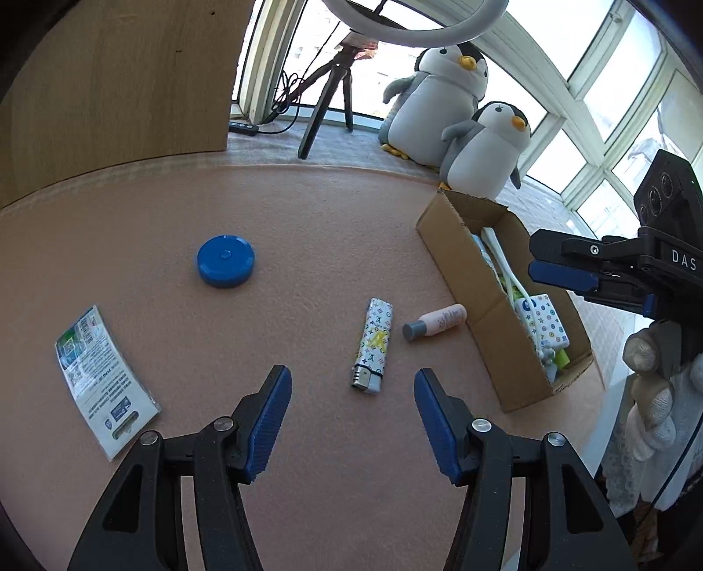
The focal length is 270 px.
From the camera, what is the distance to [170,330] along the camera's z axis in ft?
0.537

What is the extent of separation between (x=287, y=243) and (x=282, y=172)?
0.130 m

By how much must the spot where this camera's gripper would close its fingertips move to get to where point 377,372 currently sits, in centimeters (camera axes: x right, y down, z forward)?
(1.8, 1.8, 6.3)

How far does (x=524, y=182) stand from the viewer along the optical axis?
0.850 meters

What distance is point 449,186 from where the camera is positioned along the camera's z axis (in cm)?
42.9

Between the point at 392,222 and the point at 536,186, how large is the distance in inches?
40.75

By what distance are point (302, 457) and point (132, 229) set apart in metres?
0.252

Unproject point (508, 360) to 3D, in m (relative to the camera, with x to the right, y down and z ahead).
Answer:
(0.143, 0.056, 0.215)

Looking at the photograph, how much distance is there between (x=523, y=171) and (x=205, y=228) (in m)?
1.020

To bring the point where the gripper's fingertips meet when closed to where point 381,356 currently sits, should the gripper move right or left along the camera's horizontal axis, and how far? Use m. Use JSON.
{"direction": "right", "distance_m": 0.022}

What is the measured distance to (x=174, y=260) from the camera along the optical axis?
7.63 inches

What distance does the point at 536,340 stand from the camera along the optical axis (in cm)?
24.5

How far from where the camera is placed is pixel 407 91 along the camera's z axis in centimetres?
38.8

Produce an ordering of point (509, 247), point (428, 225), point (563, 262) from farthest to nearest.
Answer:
point (509, 247)
point (428, 225)
point (563, 262)

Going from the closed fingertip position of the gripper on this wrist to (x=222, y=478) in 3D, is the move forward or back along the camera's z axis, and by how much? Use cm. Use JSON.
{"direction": "back", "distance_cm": 7.9}

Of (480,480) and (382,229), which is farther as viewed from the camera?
(382,229)

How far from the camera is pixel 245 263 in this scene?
0.667 feet

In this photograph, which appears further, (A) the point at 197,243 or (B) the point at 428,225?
(B) the point at 428,225

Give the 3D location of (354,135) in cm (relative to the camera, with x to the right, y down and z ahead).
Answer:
(0.3, -32.1, 46.0)

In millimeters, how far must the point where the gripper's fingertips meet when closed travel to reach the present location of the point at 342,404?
64

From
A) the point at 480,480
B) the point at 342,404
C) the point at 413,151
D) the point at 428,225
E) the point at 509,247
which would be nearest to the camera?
the point at 480,480

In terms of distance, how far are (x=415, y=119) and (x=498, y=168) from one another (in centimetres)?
17.2

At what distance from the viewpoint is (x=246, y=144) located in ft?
1.074

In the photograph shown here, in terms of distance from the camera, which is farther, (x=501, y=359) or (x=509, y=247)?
(x=509, y=247)

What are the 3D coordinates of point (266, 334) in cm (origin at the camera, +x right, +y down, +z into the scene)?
(-6.4, 2.5, 19.0)

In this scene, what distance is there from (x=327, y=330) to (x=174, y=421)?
0.439 ft

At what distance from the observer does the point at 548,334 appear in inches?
9.67
